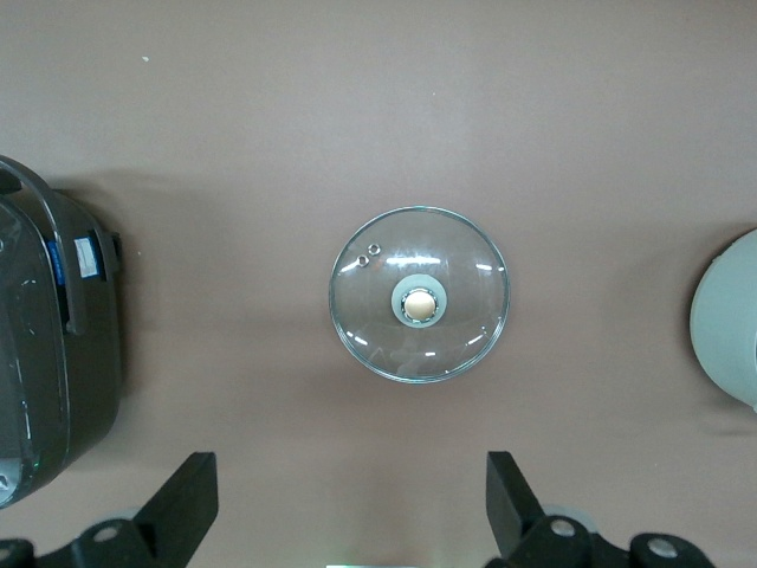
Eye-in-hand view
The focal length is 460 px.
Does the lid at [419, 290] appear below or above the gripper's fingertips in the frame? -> In the frame, the lid at [419, 290] is above the gripper's fingertips.
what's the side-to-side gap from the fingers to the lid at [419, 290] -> My estimate is 5.7 centimeters to the right.
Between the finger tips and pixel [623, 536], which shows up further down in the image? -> Pixel [623, 536] is further down in the image.
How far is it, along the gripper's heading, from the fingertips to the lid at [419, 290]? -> 43.4 centimeters more.
